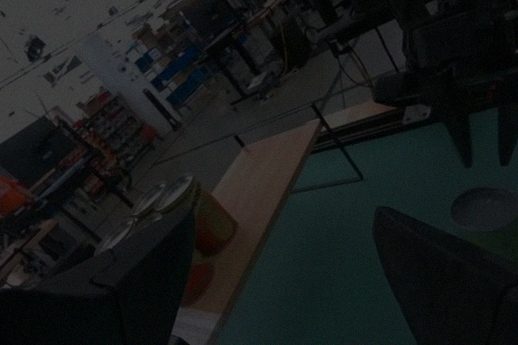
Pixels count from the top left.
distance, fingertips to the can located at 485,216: 31 centimeters.
